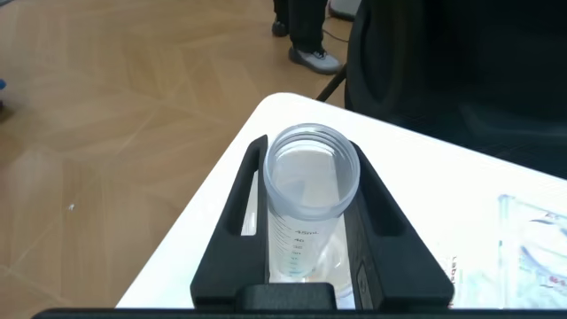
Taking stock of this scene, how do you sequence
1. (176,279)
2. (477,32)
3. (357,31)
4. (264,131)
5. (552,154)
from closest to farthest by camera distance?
(176,279) < (264,131) < (477,32) < (552,154) < (357,31)

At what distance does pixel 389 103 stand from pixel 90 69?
5.012 ft

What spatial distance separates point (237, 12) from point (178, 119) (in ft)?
2.869

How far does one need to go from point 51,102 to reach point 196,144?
0.750 m

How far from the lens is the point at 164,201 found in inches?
40.39

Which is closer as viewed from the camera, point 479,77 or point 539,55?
point 539,55

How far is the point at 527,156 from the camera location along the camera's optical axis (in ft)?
1.255

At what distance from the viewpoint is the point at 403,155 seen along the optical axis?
25.4 centimetres

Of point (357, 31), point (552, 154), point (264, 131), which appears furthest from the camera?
point (357, 31)

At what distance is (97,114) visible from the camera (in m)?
1.261

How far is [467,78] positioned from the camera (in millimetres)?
356

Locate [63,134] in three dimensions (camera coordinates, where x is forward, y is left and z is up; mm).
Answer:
(1199, 909, 103)

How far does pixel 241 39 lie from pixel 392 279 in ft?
5.453

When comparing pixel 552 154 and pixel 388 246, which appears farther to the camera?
pixel 552 154

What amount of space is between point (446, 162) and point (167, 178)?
1.004 m

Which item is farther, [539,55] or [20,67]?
[20,67]

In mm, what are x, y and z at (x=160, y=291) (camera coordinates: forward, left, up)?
(194, 80, -91)

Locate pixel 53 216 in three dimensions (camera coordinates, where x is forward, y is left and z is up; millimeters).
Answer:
(993, 788, -204)

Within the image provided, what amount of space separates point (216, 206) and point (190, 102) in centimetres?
116.8

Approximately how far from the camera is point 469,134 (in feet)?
1.239

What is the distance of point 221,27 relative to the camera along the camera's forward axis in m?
1.641

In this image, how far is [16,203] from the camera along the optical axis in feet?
3.353

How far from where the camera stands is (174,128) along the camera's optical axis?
1.214 m
